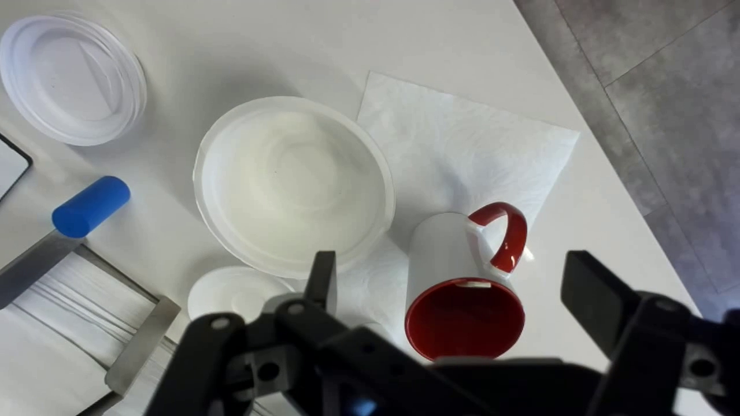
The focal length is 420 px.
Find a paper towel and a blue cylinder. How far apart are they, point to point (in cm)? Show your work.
Paper towel: at (474, 155), depth: about 35.8 cm
Blue cylinder: at (78, 215), depth: about 33.2 cm
Offset across the image: about 32.0 cm
Depth offset = 35.8 - 33.2 = 2.6 cm
Distance = sqrt(offset across the image^2 + depth offset^2) = sqrt(32.0^2 + 2.6^2) = 32.1 cm
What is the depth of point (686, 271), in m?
1.454
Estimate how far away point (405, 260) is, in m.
0.415
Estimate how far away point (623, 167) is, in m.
1.281
